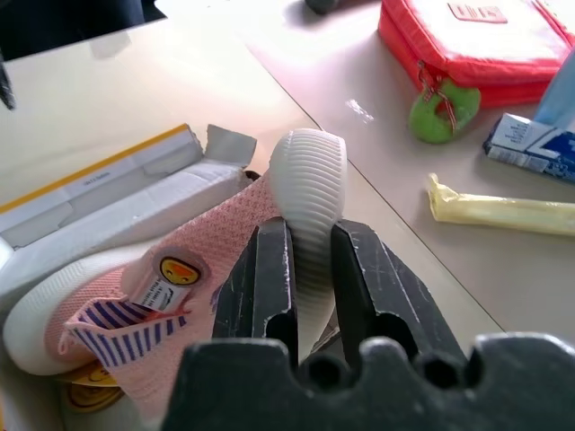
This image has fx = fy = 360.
the depth at the yellow wrapper at pixel [503, 211]? Use cm. Digits only.
26.4
How far into the scene is point [229, 230], counting from the camera? Use cm. Digits only.
13.0
40 centimetres — is point [155, 400] closer than that to the camera?
Yes.
i need the depth for point [85, 373]
Use cm. Digits only.
20.4
Find out if point [508, 83] is farther than 20 centimetres from the camera
Yes.
